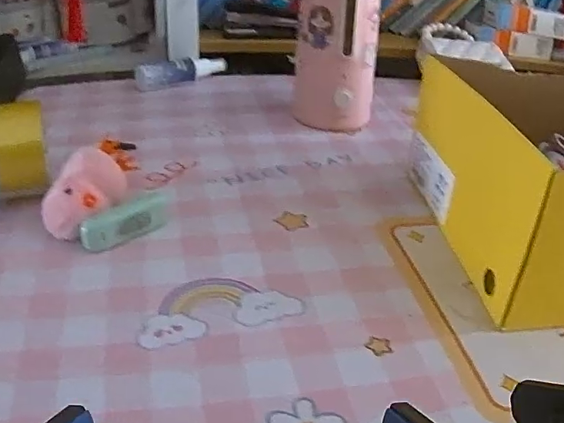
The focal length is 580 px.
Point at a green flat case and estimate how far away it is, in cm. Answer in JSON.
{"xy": [125, 222], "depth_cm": 40.9}
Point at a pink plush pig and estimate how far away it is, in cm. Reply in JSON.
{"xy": [82, 191], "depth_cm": 40.3}
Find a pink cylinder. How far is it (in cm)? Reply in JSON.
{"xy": [336, 51], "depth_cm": 53.5}
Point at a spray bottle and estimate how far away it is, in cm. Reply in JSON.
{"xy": [178, 74], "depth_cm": 68.2}
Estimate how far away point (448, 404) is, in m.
0.300
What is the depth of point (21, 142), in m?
0.417
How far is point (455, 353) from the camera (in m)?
0.333
